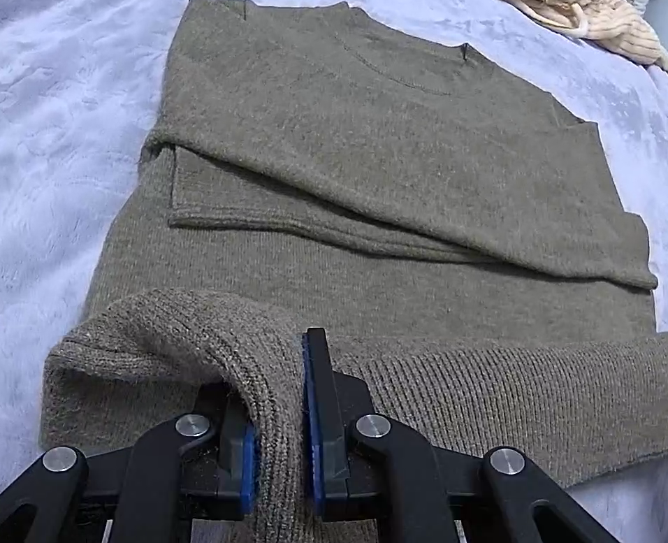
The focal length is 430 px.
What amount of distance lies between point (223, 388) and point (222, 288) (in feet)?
0.378

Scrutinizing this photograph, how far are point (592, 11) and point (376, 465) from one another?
33.77 inches

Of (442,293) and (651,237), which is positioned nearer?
(442,293)

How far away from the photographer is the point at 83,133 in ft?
0.723

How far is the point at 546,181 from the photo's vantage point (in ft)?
1.054

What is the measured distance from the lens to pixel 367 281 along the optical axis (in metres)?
0.235

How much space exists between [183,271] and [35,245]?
0.081m

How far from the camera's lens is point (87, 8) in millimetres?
278

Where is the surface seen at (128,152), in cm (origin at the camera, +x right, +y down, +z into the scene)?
(-12.1, -6.9, 22.7)

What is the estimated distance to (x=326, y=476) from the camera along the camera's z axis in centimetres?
7.0

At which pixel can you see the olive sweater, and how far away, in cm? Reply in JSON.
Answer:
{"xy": [371, 144], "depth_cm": 27.8}

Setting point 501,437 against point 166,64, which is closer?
point 501,437

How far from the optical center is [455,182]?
282 millimetres

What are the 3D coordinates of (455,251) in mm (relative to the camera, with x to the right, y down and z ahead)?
(74, -11, 255)

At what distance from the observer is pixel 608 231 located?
0.313 m

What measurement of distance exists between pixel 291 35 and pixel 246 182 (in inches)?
6.87

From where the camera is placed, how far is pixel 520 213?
28.7cm

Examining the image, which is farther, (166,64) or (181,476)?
(166,64)
